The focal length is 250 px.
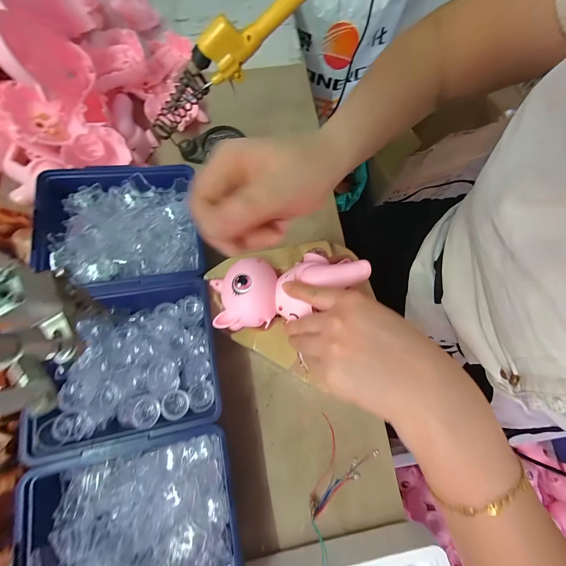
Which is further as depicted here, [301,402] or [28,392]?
[301,402]

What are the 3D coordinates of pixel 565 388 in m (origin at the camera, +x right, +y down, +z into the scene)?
(0.183, 0.068, 0.162)

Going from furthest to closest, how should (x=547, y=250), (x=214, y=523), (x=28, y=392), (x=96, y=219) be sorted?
(x=96, y=219) → (x=214, y=523) → (x=547, y=250) → (x=28, y=392)

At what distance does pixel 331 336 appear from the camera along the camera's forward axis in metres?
0.167

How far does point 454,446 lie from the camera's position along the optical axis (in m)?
0.140

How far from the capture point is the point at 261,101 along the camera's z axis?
40.1 centimetres

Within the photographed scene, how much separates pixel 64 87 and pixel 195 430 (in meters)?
0.403

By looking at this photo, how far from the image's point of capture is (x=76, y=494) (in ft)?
0.715

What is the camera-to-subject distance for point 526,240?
178mm

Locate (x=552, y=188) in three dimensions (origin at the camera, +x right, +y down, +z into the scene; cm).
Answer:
(17.5, -6.2, 16.2)

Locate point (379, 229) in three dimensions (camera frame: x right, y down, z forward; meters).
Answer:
(0.192, -0.106, 0.499)

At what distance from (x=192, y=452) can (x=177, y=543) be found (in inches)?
2.55

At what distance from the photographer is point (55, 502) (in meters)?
0.211

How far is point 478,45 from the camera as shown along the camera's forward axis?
0.223 metres

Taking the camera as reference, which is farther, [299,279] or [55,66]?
[55,66]

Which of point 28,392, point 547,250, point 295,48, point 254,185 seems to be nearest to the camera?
point 28,392

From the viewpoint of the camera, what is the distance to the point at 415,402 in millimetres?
145

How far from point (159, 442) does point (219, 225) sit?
20.9 cm

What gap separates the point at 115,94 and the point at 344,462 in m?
0.550

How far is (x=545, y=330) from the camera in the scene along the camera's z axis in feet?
0.563

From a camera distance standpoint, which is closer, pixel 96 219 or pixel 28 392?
pixel 28 392

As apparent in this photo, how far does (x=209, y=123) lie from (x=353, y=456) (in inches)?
19.14

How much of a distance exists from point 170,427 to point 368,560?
0.692ft
